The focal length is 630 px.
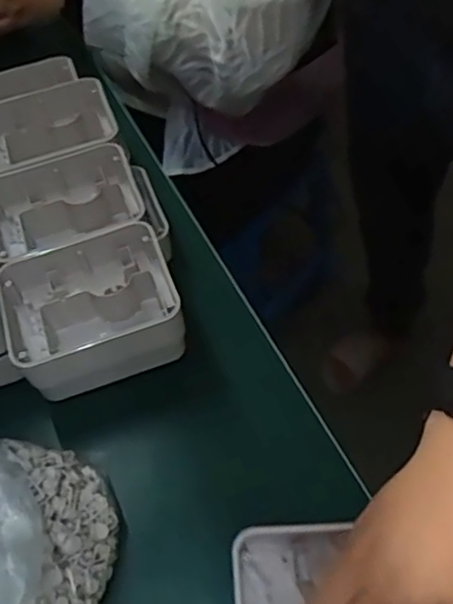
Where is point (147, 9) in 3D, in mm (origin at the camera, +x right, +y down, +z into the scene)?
(-83, -308, 663)

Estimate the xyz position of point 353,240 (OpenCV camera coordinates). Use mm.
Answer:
(244, -118, 1216)

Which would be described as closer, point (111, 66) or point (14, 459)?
point (14, 459)

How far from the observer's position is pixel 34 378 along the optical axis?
0.45 m

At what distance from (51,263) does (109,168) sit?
112 millimetres

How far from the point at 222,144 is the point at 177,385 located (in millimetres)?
399

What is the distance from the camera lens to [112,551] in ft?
1.40

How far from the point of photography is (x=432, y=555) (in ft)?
0.95

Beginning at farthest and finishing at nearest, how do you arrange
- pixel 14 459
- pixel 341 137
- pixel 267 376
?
pixel 341 137 > pixel 267 376 > pixel 14 459

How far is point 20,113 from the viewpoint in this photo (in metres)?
0.58

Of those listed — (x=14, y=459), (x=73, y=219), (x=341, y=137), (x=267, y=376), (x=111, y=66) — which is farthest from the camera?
(x=341, y=137)

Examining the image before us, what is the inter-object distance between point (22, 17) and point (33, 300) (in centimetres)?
37.1

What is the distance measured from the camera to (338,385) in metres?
1.30

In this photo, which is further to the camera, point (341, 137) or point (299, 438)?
point (341, 137)

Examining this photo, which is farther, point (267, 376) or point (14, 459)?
point (267, 376)

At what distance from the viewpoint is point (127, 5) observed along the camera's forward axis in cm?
66.7

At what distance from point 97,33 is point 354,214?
640 millimetres

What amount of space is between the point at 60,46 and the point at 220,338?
433 millimetres

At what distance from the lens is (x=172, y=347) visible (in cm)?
48.5

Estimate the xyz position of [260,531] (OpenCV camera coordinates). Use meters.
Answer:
(0.021, 0.144, 0.393)

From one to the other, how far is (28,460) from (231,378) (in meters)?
0.21

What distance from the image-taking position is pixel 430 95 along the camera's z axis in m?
0.66

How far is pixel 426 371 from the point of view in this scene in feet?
4.17
